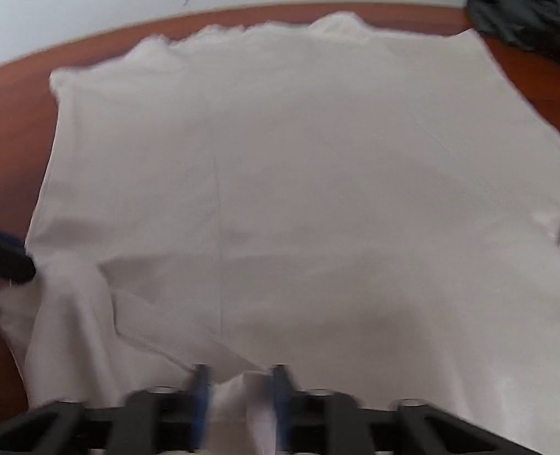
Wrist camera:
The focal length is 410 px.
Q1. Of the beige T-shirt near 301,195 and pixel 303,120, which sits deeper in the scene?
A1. pixel 303,120

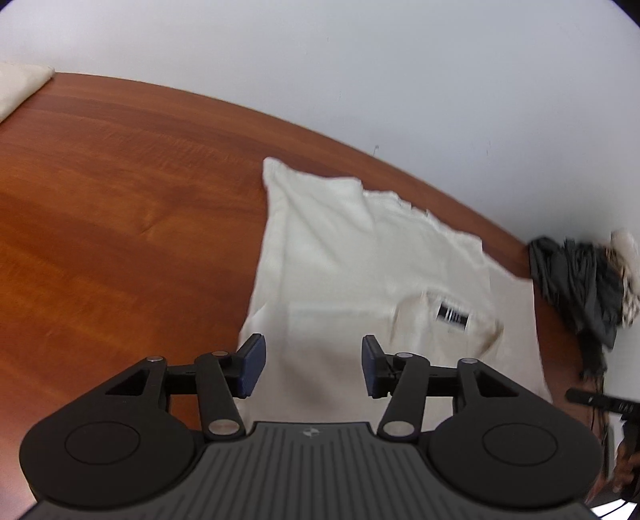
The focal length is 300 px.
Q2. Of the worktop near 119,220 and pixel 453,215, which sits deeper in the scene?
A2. pixel 453,215

